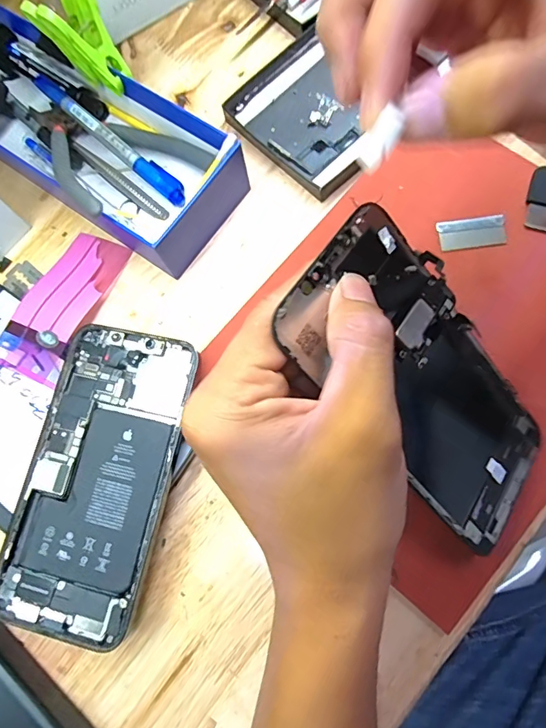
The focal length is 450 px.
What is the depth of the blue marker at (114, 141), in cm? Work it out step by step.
Edges: (37, 74), (184, 200)
Actual size across the line of sight: about 12.9 cm
Apparent size = sqrt((184 - 37)^2 + (200 - 74)^2) = 194 px
Depth = focal length * actual size / apparent size = 450 * 12.9 / 194 = 29.9 cm
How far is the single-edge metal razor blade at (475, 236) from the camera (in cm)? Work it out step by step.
Edges: (438, 238), (505, 229)
Actual size across the line of sight: about 4.1 cm
Apparent size = sqrt((505 - 438)^2 + (238 - 229)^2) = 68 px
Depth = focal length * actual size / apparent size = 450 * 4.1 / 68 = 27.1 cm
